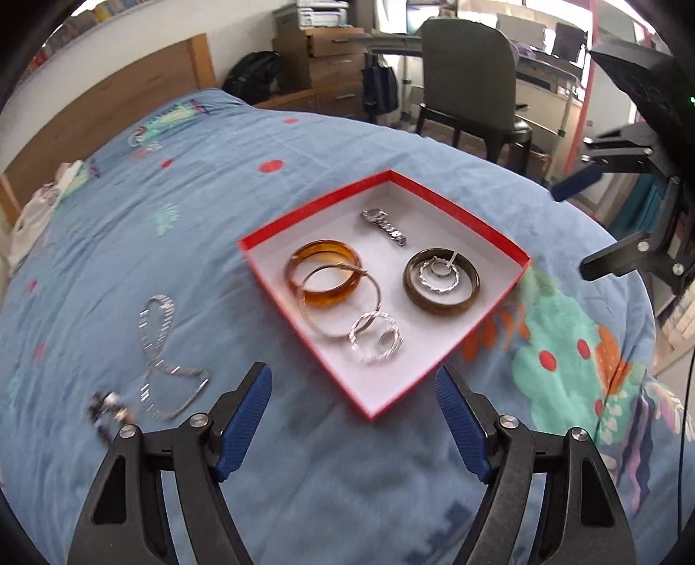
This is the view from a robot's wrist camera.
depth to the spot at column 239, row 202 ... 347 mm
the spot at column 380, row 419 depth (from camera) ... 175 mm
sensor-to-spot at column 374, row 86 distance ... 1243 mm
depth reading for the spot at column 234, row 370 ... 196 mm
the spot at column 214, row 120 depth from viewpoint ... 741 mm
